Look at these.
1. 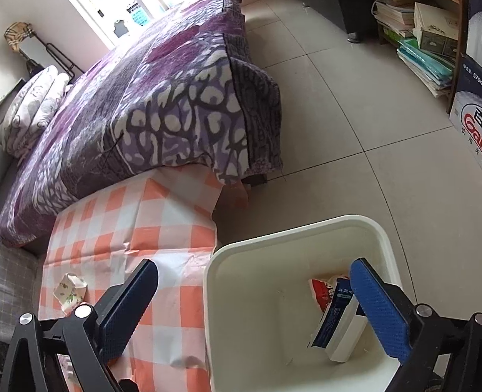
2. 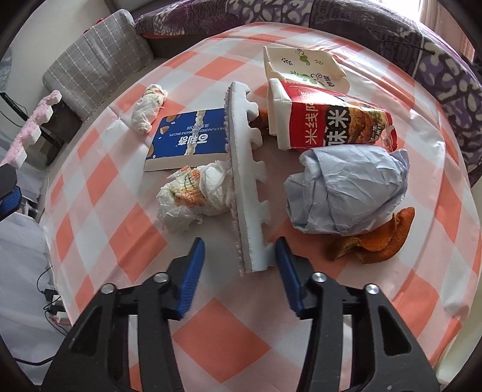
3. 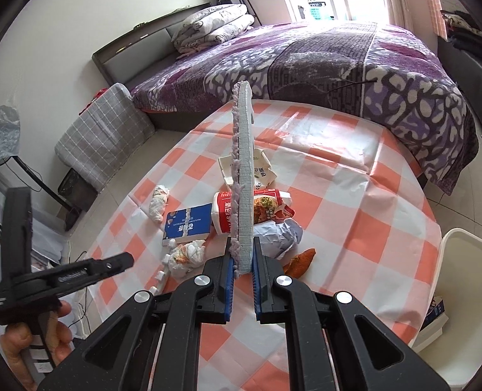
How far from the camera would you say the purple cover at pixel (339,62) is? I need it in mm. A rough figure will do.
335

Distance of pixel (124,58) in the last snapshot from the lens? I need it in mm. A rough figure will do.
1123

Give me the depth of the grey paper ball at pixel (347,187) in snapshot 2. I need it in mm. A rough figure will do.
88

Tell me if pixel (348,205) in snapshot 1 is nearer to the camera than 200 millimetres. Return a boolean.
false

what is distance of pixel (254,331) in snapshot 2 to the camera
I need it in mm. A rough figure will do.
103

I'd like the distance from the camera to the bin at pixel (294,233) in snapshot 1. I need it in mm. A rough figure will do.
263

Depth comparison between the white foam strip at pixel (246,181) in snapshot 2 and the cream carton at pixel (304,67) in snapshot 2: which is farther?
cream carton

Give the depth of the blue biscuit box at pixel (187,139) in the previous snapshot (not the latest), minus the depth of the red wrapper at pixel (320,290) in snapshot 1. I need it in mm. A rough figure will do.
-251

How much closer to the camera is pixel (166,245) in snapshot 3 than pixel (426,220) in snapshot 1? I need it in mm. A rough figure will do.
104

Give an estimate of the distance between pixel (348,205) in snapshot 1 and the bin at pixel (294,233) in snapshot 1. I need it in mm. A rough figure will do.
314

